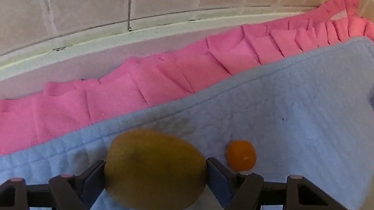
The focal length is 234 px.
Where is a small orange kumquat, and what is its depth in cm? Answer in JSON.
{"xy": [241, 154], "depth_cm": 17.1}
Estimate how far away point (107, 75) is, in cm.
22.8
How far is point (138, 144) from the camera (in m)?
0.130
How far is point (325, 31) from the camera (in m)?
0.303
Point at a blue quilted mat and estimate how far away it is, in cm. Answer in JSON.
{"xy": [295, 114], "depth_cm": 21.8}
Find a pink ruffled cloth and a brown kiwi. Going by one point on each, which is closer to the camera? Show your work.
Pink ruffled cloth: pixel (92, 94), depth ≈ 20.0 cm
Brown kiwi: pixel (153, 170), depth ≈ 12.6 cm
Comparison: 12.6 < 20.0
Answer: brown kiwi
